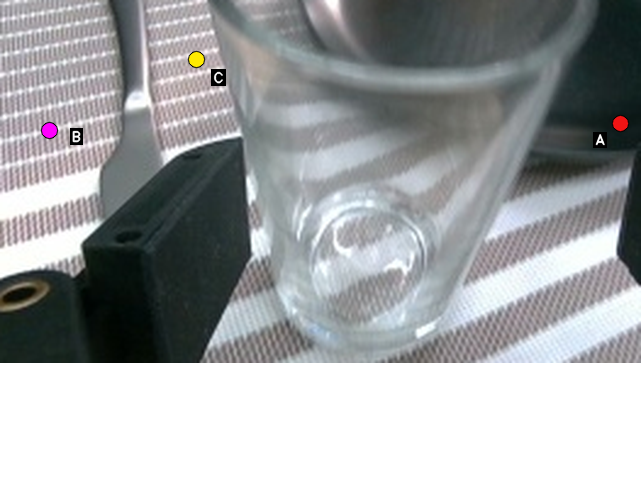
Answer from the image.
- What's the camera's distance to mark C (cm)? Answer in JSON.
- {"result_cm": 23.4}
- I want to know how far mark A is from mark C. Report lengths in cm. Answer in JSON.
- {"result_cm": 17.8}
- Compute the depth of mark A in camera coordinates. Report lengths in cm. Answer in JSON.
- {"result_cm": 19.5}
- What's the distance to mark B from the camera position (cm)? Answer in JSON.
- {"result_cm": 21.1}
